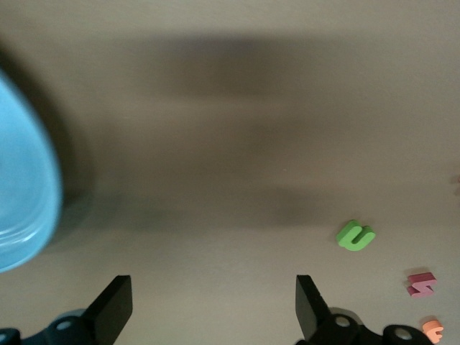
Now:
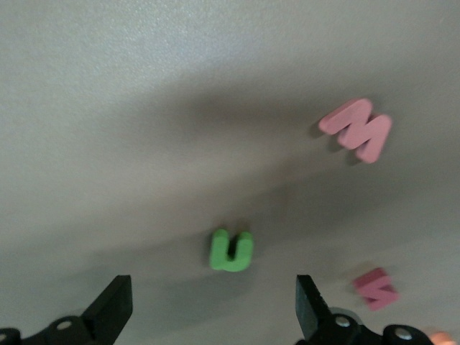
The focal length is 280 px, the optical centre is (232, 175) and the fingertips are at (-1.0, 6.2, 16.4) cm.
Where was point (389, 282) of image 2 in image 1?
[433, 281]
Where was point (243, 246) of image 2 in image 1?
[367, 236]
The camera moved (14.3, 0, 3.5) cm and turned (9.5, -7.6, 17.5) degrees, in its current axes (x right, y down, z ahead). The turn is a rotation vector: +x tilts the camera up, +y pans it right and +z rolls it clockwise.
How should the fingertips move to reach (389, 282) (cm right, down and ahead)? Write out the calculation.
In image 1: (433, 281)
Lens distortion: small
Without the rotation = (433, 281) rotated by (-9.5, 7.6, -17.5) degrees = (548, 268)
Parallax in x = 548 - 389 = 159 px
Pixels from centre = 548 - 232 = 316 px
Depth = (focal length × move right - pixels from centre × move ahead) / parallax = (280 × 14.3 - 316 × 3.5) / 159 = (4004 - 1106) / 159 = 2898 / 159 = 18.2 cm
Right of the camera = (x - centre x) × depth / focal length = (389 - 232) × 18.2 / 280 = 10.2 cm
Down from the camera = (y - centre y) × depth / focal length = (282 - 175) × 18.2 / 280 = 7.0 cm
From the fingertips = (right, down, depth) - fingertips = (10.2, 7.0, 18.2) - (-1.0, 6.2, 16.4) = (11.2, 0.8, 1.8) cm
Between the fingers? no
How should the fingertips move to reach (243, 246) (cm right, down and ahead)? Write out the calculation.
In image 1: (367, 236)
Lens distortion: small
Without the rotation = (367, 236) rotated by (-9.5, 7.6, -17.5) degrees = (444, 237)
Parallax in x = 444 - 243 = 201 px
Pixels from centre = 444 - 232 = 212 px
Depth = (focal length × move right - pixels from centre × move ahead) / parallax = (280 × 14.3 - 212 × 3.5) / 201 = (4004 - 742) / 201 = 3262 / 201 = 16.2 cm
Right of the camera = (x - centre x) × depth / focal length = (243 - 232) × 16.2 / 280 = 0.6 cm
Down from the camera = (y - centre y) × depth / focal length = (246 - 175) × 16.2 / 280 = 4.1 cm
From the fingertips = (right, down, depth) - fingertips = (0.6, 4.1, 16.2) - (-1.0, 6.2, 16.4) = (1.6, -2.1, -0.2) cm
Between the fingers? no
